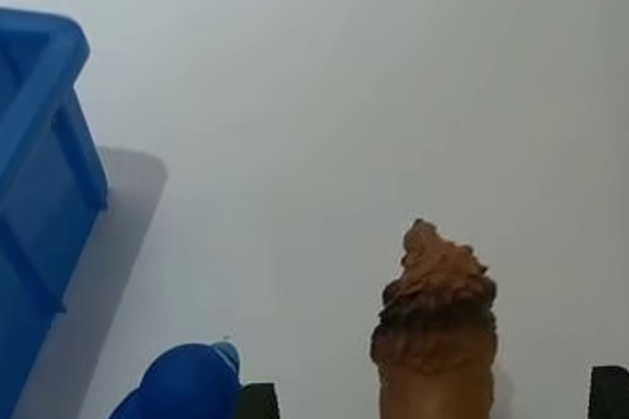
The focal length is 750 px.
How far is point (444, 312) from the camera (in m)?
0.188
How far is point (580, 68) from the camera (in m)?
0.355
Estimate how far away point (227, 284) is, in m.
0.267
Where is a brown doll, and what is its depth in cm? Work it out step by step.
Pixel: (435, 342)
Edge pixels: (380, 385), (492, 385)
Span in the image = 492 - 380 = 112 px
Physical span ~ 2.9 cm
Depth = focal length * physical span / span in the image = 750 * 2.9 / 112 = 19.4 cm
